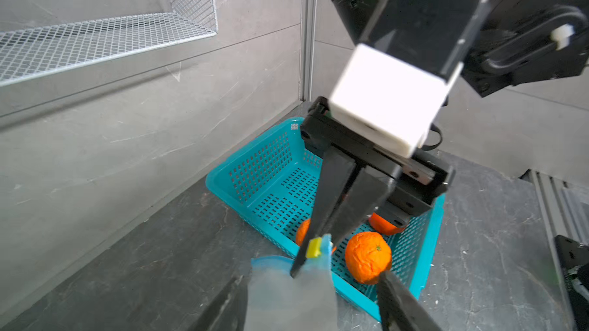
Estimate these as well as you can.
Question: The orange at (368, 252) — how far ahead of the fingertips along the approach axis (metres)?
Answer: The orange at (368, 252): 0.175 m.

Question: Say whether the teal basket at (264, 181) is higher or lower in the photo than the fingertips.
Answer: In the photo, the teal basket at (264, 181) appears higher than the fingertips.

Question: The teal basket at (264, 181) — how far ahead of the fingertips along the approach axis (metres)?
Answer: The teal basket at (264, 181): 0.353 m.

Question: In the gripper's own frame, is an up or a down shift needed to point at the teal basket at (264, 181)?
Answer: You'd move down.

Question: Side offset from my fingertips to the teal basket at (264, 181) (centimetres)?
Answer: 10.6 cm to the left.

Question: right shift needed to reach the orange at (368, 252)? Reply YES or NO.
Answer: YES.

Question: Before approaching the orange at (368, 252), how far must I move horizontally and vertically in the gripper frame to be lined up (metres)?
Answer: The gripper should go 0.084 m to the right and 0.171 m down.

